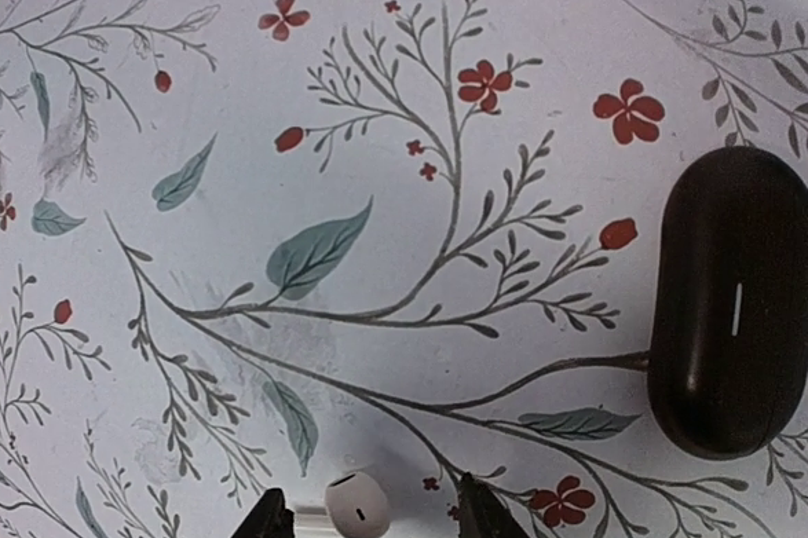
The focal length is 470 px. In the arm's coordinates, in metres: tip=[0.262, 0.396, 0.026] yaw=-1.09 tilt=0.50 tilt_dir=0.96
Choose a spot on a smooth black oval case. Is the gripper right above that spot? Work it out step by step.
Smooth black oval case: pixel (730, 332)
Spot straight below the gripper: (382, 493)
Offset right in the image ≈ 0.071 m
Offset up in the image ≈ 0.039 m
Image right, in the arm's axes = (cos(yaw), sin(yaw)) = (cos(-1.09), sin(-1.09)) = (0.462, -0.887)
Image up, in the arm's axes = (-sin(yaw), cos(yaw)) = (0.887, 0.462)
Move = offset right × image right + offset up × image up = 0.071 × (0.462, -0.887) + 0.039 × (0.887, 0.462) = (0.067, -0.045) m
Target = tip + move = (0.262, 0.396) + (0.067, -0.045) = (0.329, 0.351) m
Distance to move = √(0.067² + (-0.045)²) = 0.081 m
Lined up (within 0.02 m)? 0.081 ≥ 0.02, so no
